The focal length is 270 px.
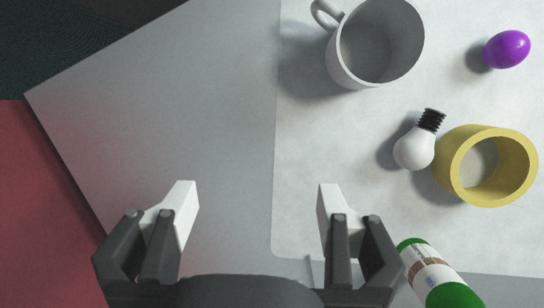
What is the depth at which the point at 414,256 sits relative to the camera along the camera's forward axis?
0.35 metres

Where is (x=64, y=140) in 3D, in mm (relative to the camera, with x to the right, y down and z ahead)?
(-301, -19, 398)

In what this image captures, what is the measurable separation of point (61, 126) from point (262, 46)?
0.31 m

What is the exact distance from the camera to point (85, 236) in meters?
0.44

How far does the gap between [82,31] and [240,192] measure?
1.21 meters

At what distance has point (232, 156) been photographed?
38.4 cm

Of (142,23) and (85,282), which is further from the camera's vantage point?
(142,23)

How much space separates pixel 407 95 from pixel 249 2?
0.23 metres

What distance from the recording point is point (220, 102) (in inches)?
14.59

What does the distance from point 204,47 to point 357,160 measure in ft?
0.83

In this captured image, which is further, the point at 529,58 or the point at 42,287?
the point at 42,287

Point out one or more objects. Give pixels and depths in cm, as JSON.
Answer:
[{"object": "ball", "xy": [506, 49], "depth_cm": 29.7}, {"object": "mug", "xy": [373, 42], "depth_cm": 33.7}, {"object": "bulb", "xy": [419, 142], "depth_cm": 32.2}, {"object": "hex key", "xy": [311, 271], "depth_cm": 40.3}, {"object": "bottle", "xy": [435, 278], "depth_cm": 30.6}]

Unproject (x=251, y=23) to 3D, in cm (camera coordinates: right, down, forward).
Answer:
(-2.6, -16.5, 34.8)

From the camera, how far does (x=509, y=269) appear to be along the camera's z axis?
38.6cm

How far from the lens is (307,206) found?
39.0 centimetres

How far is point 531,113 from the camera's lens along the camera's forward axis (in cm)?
34.3

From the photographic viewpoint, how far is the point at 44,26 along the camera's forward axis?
3.816 feet

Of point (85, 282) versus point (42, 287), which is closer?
point (42, 287)
